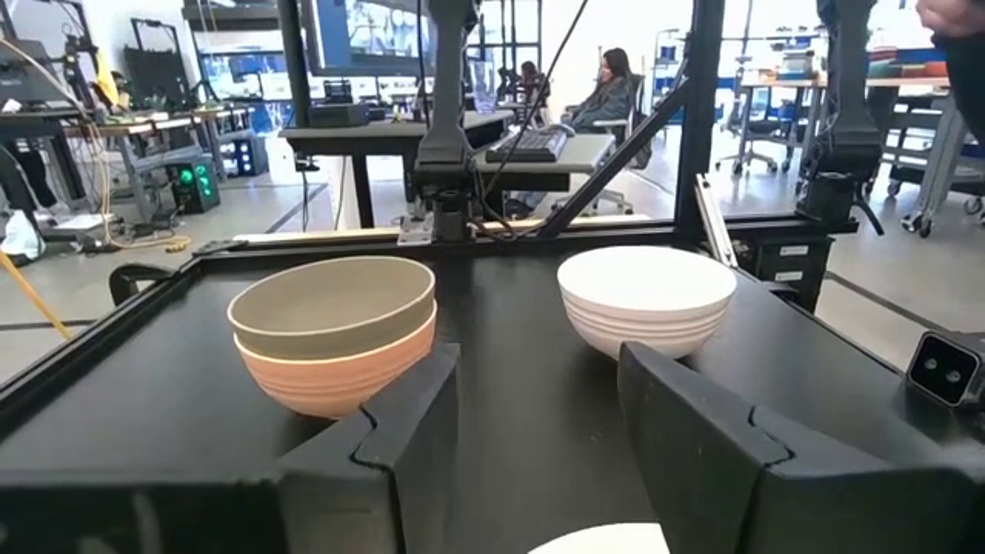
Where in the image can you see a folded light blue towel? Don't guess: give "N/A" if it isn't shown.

N/A

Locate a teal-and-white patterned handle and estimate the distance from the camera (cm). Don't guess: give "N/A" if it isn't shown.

N/A

